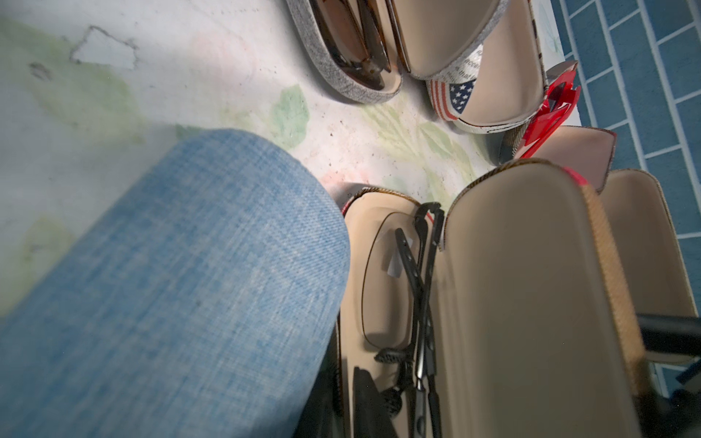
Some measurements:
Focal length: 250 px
Pixel <408, 298> or pixel <586, 66>: which one is nearer the camera? Answer: pixel <408, 298>
Between pixel <157, 112> and pixel <408, 298>, how far is it? Roughly is fine. Answer: 12 cm
More than 4.4 cm between the camera and pixel <570, 260>? Yes or no? Answer: yes
Range to pixel <157, 112>? Roughly is fine. Answer: 9 cm
